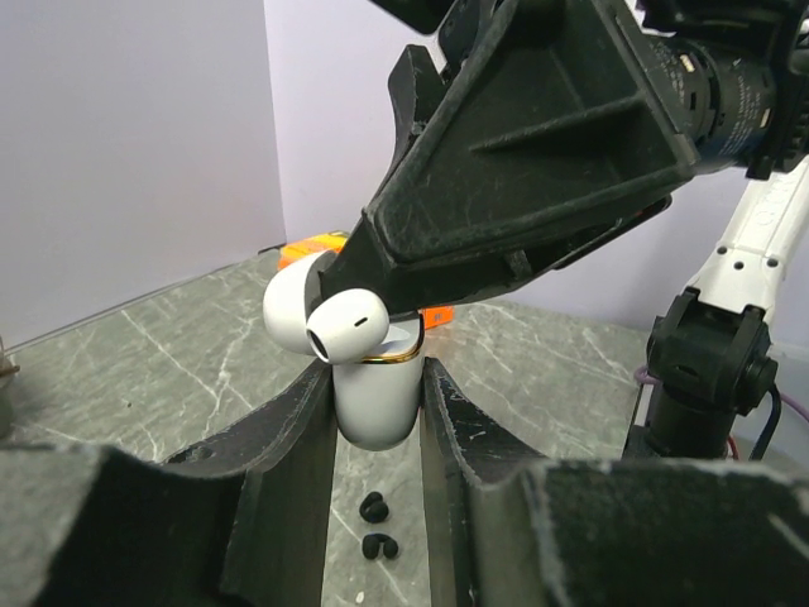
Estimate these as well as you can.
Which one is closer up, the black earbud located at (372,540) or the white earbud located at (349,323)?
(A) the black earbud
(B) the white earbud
(B) the white earbud
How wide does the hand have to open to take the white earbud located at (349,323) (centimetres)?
1.9 cm
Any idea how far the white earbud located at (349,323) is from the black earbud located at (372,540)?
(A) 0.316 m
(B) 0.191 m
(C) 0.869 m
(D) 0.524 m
(A) 0.316 m
